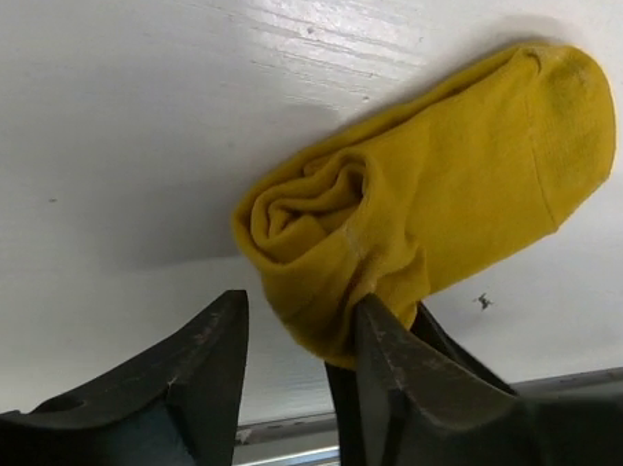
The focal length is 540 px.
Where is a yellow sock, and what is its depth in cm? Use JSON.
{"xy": [440, 186], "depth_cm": 15.7}
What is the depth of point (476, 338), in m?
0.257
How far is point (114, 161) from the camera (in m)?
0.128
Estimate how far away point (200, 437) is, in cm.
9.4
